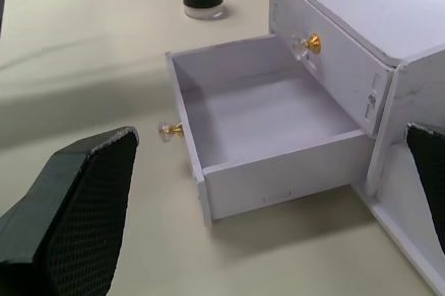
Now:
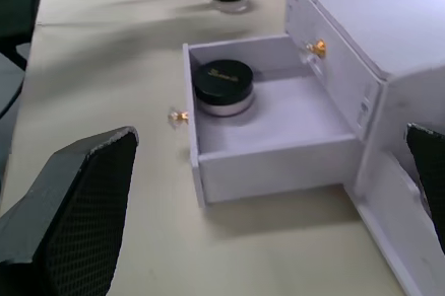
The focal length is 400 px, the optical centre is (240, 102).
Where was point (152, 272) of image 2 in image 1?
out of view
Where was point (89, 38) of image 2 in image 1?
[59, 56]
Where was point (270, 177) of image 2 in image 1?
[277, 185]
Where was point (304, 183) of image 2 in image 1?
[312, 188]
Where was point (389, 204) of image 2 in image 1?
[408, 200]
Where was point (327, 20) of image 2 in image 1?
[320, 13]
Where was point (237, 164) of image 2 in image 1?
[241, 175]
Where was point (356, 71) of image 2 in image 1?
[359, 62]
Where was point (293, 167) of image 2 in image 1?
[300, 172]
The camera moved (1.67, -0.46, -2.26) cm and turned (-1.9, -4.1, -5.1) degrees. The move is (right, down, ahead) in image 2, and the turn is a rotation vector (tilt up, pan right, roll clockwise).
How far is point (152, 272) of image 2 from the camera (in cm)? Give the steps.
Match in image 1: out of view, so can't triangulate
Estimated depth: about 26.5 cm
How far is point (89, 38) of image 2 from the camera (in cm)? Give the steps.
Match in image 1: (59, 56)
Lens distortion: small
With the camera's turn undone = (59, 56) rotated by (1.9, 4.1, 5.1) degrees = (97, 30)
Disparity in x = 97 - 89 = 8 px, too small to triangulate
Estimated depth: about 48.6 cm
